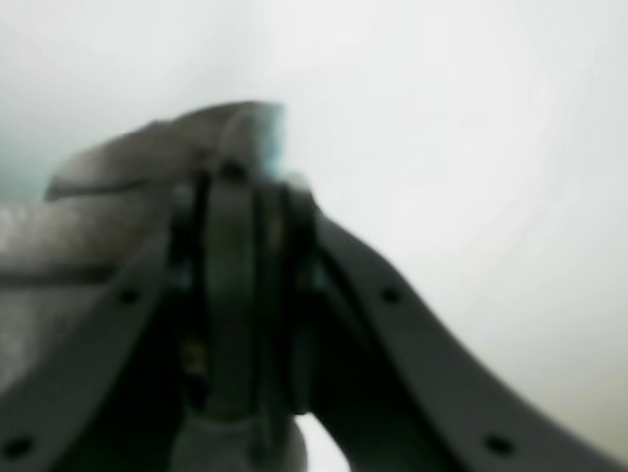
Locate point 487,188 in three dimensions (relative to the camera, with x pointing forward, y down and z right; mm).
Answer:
(555, -44, 160)

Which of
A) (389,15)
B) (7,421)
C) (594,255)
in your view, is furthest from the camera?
(594,255)

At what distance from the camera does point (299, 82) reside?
48.1 cm

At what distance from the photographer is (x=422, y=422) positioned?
0.07m

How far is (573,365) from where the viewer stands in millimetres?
752

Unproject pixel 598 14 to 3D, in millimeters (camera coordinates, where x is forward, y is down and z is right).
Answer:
(440, -162, 206)

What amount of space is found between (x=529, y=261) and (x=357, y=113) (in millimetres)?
256

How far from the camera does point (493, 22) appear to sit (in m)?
0.45

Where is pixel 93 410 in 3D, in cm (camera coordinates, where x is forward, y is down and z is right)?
(6.2, 2.0, -2.5)

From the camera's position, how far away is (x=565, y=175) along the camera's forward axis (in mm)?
543

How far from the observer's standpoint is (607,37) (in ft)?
1.49

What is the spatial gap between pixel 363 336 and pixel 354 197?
0.49 meters

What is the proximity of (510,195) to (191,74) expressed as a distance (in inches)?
12.34

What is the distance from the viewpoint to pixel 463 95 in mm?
488

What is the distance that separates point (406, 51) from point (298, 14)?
9.1 cm

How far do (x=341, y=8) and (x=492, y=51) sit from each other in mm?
123

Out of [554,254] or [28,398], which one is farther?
[554,254]

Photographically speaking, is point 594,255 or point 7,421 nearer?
point 7,421

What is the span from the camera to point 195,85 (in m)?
0.48

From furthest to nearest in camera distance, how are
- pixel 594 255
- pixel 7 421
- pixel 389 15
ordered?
pixel 594 255 → pixel 389 15 → pixel 7 421

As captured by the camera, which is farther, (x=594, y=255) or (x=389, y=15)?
(x=594, y=255)

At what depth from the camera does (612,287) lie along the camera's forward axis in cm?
64.8

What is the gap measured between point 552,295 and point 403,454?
63.9cm
